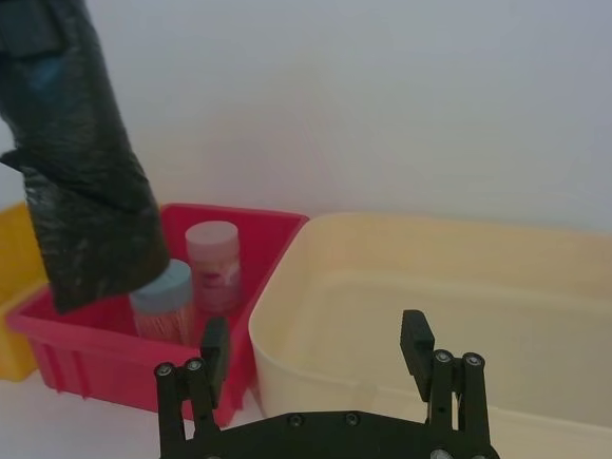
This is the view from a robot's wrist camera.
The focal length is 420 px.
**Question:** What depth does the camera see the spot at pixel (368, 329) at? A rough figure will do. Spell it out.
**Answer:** forty centimetres

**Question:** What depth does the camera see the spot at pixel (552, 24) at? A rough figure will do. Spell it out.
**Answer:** thirty-eight centimetres

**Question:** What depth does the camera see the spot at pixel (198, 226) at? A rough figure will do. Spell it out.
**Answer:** thirty-nine centimetres

